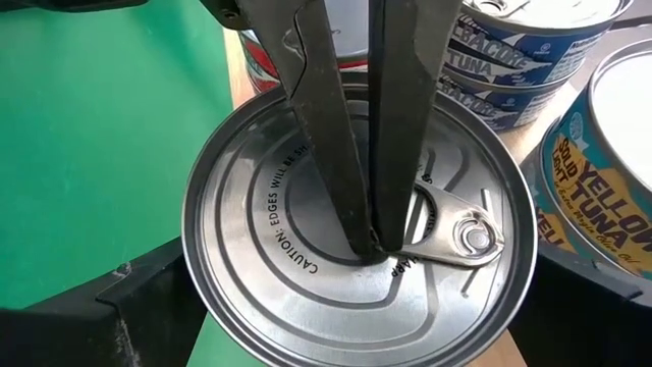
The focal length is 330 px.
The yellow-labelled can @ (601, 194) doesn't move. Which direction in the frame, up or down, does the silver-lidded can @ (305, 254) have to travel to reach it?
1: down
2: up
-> 2
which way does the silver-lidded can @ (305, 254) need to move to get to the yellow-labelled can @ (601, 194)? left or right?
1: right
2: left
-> 1
